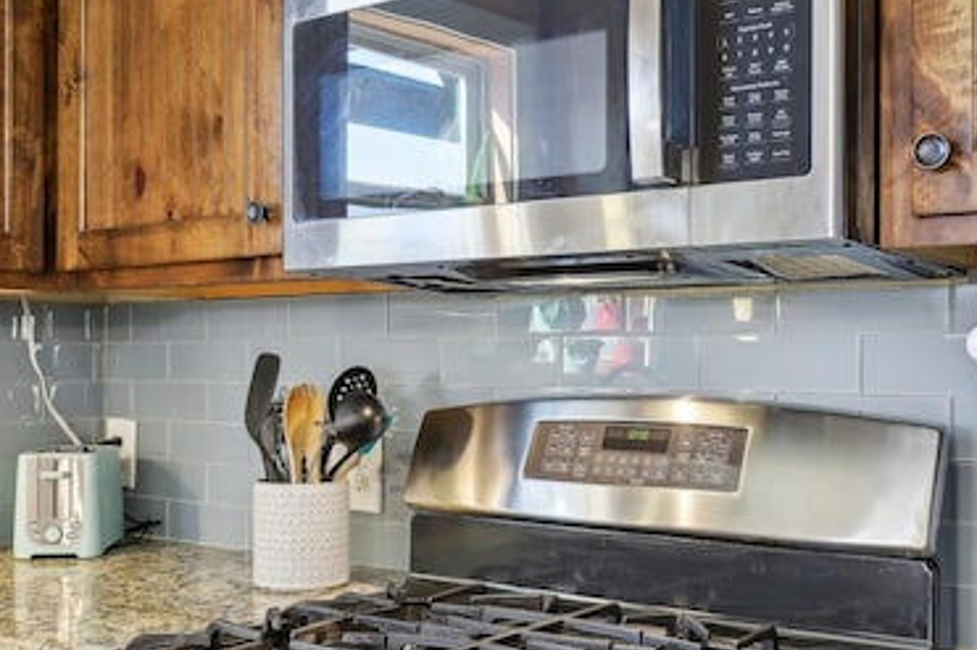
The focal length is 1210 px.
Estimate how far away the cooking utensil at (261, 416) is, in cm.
185.7
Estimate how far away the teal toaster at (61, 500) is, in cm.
206.6
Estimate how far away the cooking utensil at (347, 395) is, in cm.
189.7
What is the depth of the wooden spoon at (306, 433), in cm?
182.1
